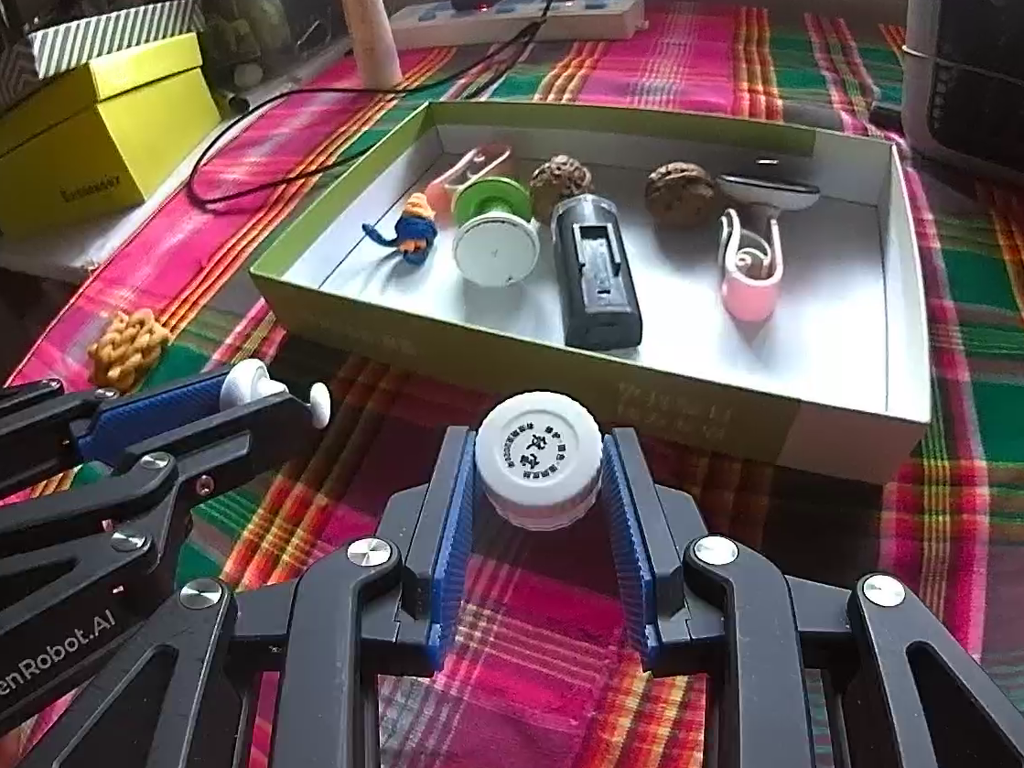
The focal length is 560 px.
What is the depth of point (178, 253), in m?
0.305
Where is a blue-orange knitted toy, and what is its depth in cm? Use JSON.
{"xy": [413, 240], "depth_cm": 24.4}
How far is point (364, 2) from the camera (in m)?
0.373
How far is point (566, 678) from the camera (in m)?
0.123
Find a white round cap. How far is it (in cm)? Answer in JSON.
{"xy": [540, 447], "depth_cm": 11.3}
